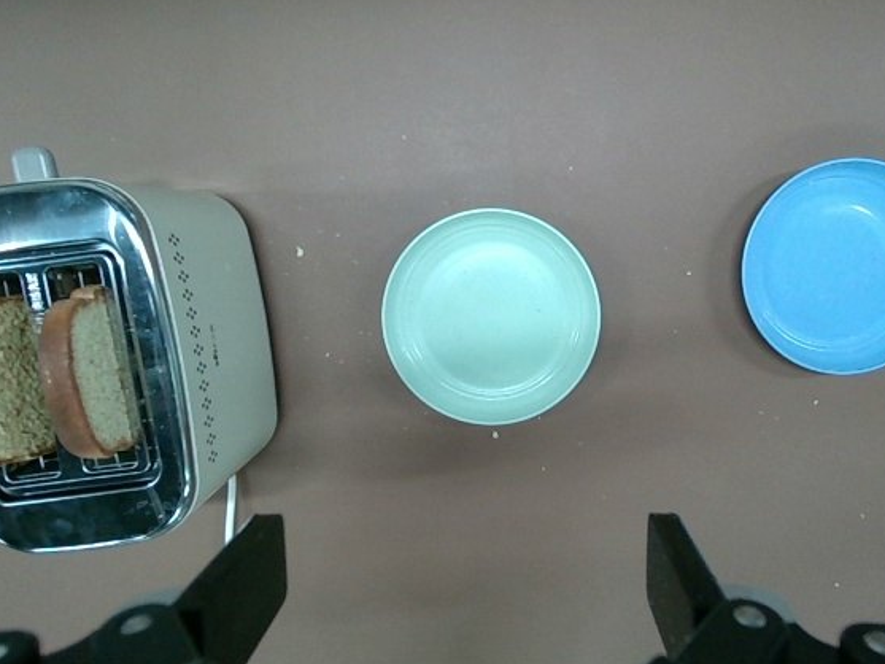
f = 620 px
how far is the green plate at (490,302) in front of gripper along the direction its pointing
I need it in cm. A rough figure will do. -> 42
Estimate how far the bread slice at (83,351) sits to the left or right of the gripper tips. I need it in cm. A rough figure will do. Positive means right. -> -25
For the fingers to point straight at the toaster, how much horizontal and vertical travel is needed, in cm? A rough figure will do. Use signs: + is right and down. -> (-22, -7)
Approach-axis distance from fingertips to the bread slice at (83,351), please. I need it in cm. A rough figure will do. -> 21
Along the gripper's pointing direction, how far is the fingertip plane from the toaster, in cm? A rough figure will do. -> 27
